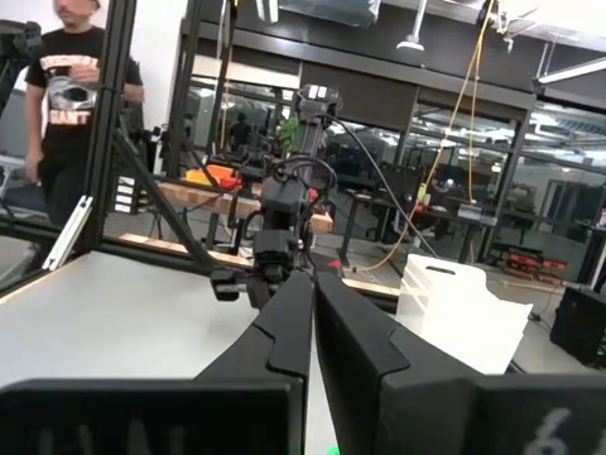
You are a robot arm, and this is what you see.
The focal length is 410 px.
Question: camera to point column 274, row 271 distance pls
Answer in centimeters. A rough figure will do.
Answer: 57 cm

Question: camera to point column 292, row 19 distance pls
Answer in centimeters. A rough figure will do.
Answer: 419 cm

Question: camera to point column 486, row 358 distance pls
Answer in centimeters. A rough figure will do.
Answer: 59 cm

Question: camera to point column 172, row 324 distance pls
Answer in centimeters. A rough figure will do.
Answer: 55 cm

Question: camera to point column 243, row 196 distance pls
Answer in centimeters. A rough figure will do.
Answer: 170 cm

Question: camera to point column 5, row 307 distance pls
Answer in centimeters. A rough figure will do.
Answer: 49 cm

